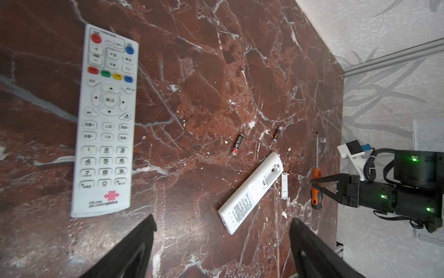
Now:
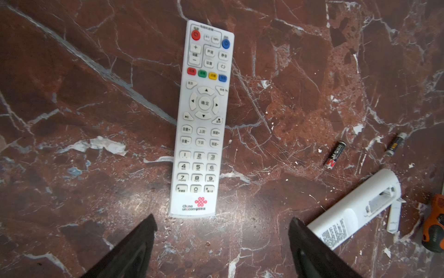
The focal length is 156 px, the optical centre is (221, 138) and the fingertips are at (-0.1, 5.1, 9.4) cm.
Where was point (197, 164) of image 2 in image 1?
[104, 158]
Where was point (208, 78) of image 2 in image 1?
[113, 78]
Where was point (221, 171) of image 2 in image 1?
[135, 165]
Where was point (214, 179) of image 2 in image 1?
[126, 171]
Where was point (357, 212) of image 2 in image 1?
[257, 186]
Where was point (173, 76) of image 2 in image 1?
[72, 74]
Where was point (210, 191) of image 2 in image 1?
[122, 183]
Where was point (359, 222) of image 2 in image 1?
[260, 194]
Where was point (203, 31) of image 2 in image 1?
[104, 36]
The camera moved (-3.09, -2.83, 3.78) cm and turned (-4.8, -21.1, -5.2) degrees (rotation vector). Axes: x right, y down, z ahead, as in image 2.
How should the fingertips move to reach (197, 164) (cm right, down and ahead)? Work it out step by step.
Same point in image 1: (104, 158)
Lens distortion: small
With the camera's turn undone = (104, 158) rotated by (4.8, 21.1, 5.2) degrees = (177, 136)
Parallax in y = 136 - 164 = -28 px
Pixels from centre = 136 - 138 = -2 px
Depth = (focal length × move down - pixels from centre × move ahead) / parallax = (156 × (-2.83) - (-2) × 3.78) / (-28) = (-441.48 - (-7.56)) / (-28) = -433.92 / (-28) = 15.5 cm
Right of the camera ≈ -2.4 cm
Down from the camera ≈ 2.4 cm
Offset = (right, down, depth) - fingertips = (-2.4, 2.4, 15.5) - (-0.1, 5.1, 9.4) = (-2.3, -2.7, 6.1) cm
Would closing now pinch that exact spot? no
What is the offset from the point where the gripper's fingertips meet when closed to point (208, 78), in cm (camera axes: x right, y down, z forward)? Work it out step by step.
Same point in image 1: (113, 78)
Lens distortion: small
With the camera's turn undone = (113, 78) rotated by (4.8, 21.1, 5.2) degrees = (186, 67)
Parallax in x = 186 - 208 = -22 px
Pixels from centre = 186 - 221 = -35 px
Depth = (focal length × move right - pixels from centre × move ahead) / parallax = (156 × (-3.09) - (-35) × 3.78) / (-22) = (-482.04 - (-132.3)) / (-22) = -349.74 / (-22) = 15.9 cm
Right of the camera ≈ -1.2 cm
Down from the camera ≈ -5.7 cm
Offset = (right, down, depth) - fingertips = (-1.2, -5.7, 15.9) - (-0.1, 5.1, 9.4) = (-1.1, -10.8, 6.5) cm
Would closing now pinch that exact spot? no
